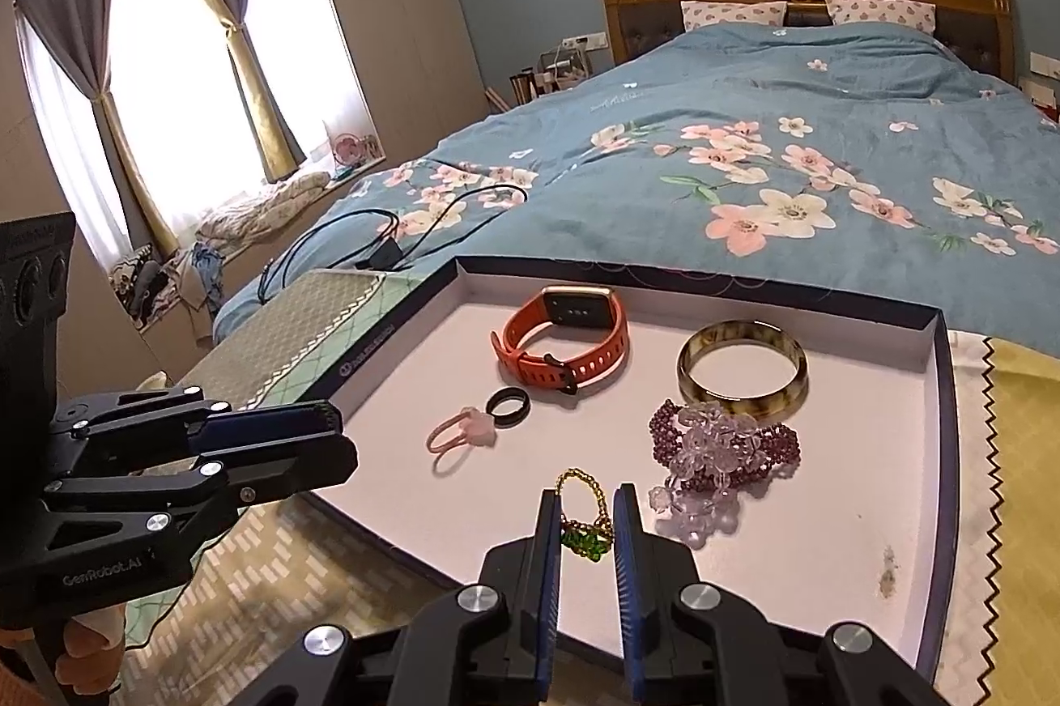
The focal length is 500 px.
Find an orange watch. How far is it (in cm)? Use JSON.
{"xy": [564, 306], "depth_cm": 27.6}
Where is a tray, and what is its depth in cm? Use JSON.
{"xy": [853, 536], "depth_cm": 15.7}
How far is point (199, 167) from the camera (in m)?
1.699
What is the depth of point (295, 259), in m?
0.843
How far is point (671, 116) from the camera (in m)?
0.755
